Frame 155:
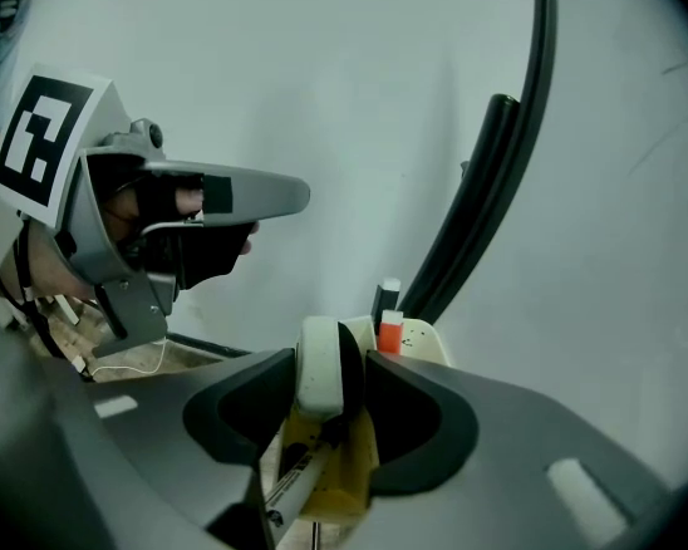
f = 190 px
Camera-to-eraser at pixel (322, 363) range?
Around 0.092 m
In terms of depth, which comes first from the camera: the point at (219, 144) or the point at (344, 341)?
The point at (344, 341)
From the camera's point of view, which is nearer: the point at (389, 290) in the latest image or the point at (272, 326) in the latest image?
The point at (389, 290) in the latest image
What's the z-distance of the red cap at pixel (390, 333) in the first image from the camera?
Around 0.111 m
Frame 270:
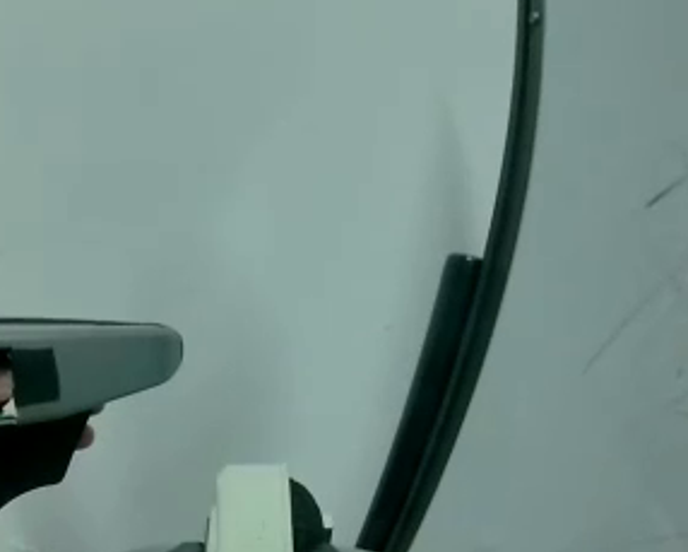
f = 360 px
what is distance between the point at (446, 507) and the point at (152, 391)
Around 0.525 m
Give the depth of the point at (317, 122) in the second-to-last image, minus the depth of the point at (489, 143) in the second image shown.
-0.220 m
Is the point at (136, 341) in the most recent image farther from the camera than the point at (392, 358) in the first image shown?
Yes
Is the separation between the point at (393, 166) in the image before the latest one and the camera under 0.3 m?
No
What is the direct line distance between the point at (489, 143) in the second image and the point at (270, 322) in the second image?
Around 0.440 m
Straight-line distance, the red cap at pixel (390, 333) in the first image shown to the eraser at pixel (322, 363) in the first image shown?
Around 0.045 m
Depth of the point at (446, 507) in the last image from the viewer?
Around 0.142 m
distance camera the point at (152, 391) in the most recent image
Around 0.515 m
